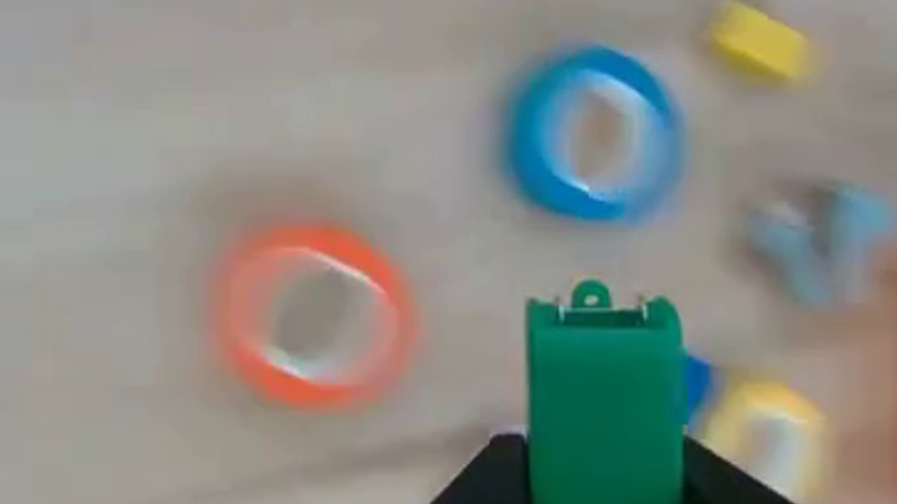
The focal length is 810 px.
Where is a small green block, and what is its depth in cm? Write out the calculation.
Pixel: (605, 386)
Endpoints: (530, 450), (682, 450)
Span in the image = 682 - 530 = 152 px
Real span ~ 1.7 cm
Depth = focal length * real span / span in the image = 810 * 1.7 / 152 = 9.1 cm
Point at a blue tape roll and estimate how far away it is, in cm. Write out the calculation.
Pixel: (590, 70)
Endpoints: (596, 48), (596, 219)
Span in the image = 219 - 48 = 171 px
Real span ~ 6.1 cm
Depth = focal length * real span / span in the image = 810 * 6.1 / 171 = 28.9 cm
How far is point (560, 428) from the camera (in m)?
0.089
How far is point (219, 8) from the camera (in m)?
0.266
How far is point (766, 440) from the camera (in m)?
0.359
